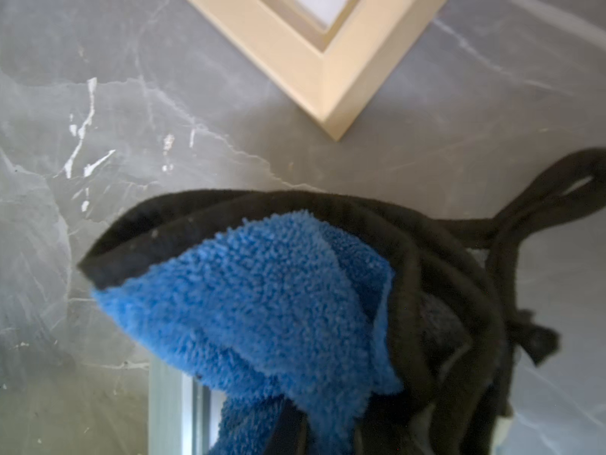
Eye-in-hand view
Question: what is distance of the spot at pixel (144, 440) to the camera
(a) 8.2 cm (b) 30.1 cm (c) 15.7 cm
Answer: c

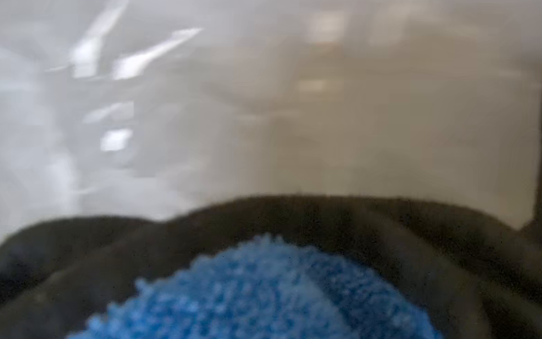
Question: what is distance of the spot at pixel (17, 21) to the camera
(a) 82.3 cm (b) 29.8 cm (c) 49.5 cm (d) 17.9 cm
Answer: d

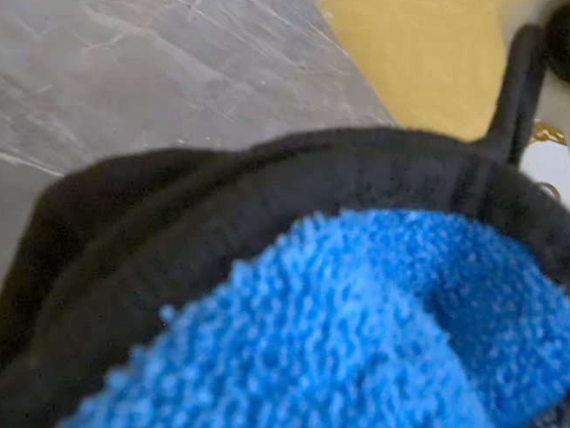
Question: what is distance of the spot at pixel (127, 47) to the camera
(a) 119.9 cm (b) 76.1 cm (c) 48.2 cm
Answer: c

